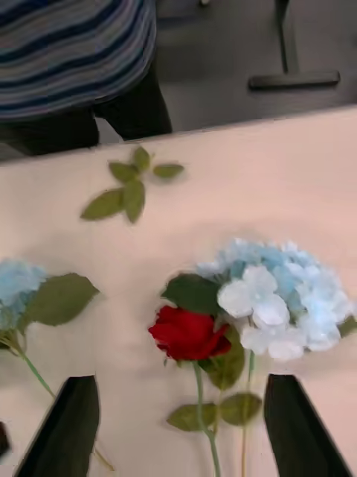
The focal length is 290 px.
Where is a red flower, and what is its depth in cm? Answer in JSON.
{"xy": [180, 333], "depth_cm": 31.0}
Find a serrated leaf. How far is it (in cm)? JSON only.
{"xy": [105, 204], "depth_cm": 42.9}
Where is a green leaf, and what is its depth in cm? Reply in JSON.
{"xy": [241, 408], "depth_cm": 32.5}
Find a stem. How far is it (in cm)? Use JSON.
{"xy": [201, 390], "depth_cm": 34.6}
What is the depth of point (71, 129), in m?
0.57
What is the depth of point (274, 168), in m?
0.41
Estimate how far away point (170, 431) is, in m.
0.34
